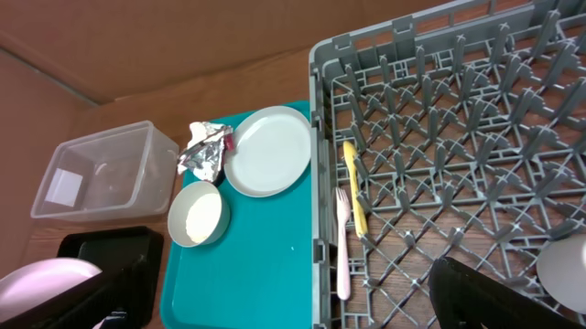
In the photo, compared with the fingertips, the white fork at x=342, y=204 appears higher.
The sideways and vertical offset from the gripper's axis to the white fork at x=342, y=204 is 0.076 m right and 0.168 m down.
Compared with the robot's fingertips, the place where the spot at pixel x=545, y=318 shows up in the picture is lower.
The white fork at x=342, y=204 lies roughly 0.356 m from the fingertips.
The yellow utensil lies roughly 0.385 m from the fingertips.
